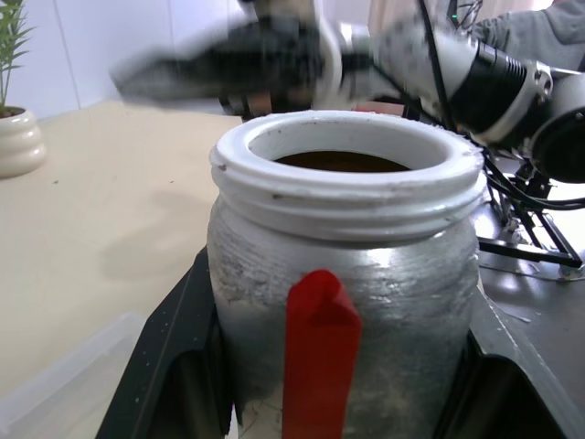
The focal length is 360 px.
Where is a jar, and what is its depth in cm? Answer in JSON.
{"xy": [393, 233], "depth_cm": 5.4}
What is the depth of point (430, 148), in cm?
6.6
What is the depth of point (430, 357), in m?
0.058
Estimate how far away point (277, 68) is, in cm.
18.7
